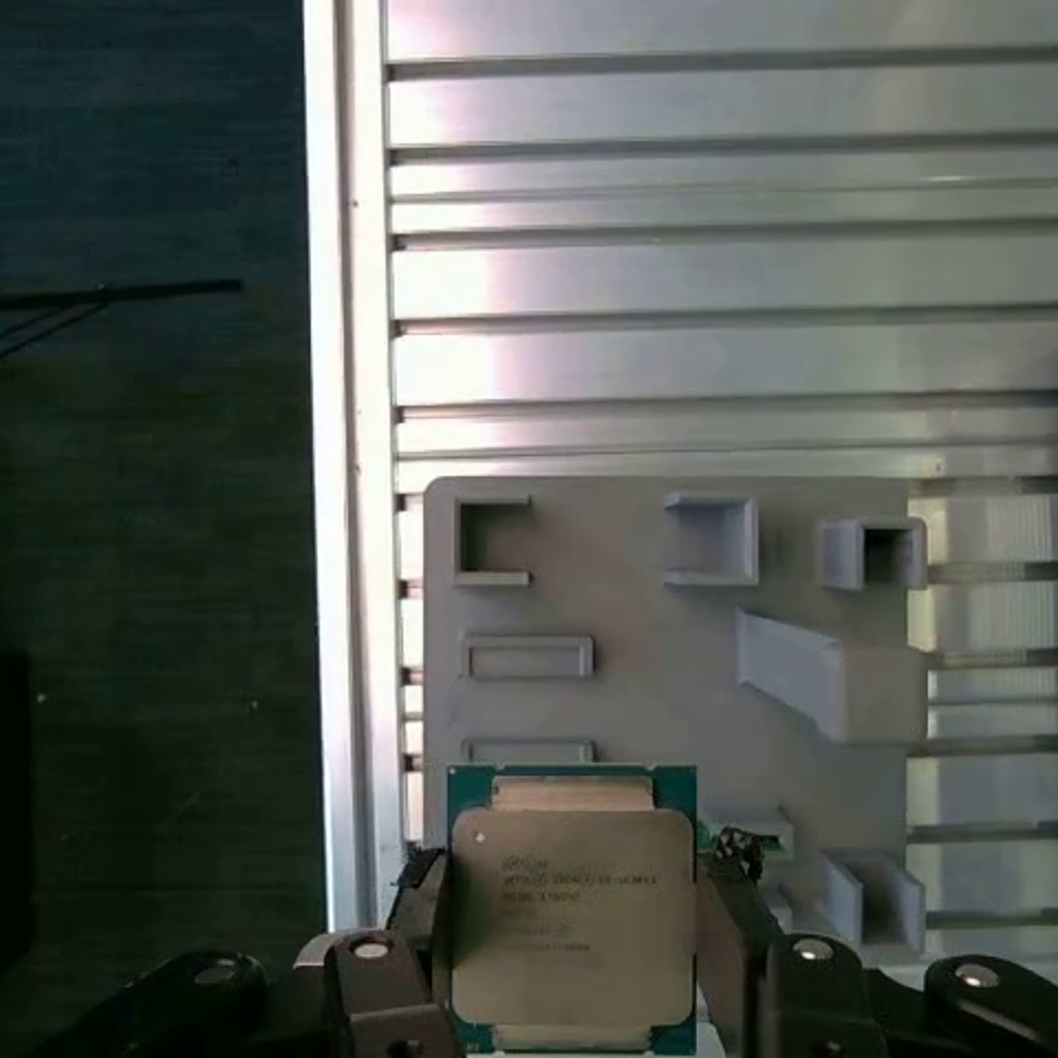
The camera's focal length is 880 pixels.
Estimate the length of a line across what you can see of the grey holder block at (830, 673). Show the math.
Physical span ≈ 2.9 cm
Endpoints: (819, 729), (838, 640)
Span in pixels = √((838 − 819)² + (729 − 640)²) = 91 px
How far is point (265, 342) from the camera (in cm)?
122.8
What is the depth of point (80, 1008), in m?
1.24
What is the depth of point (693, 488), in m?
0.39
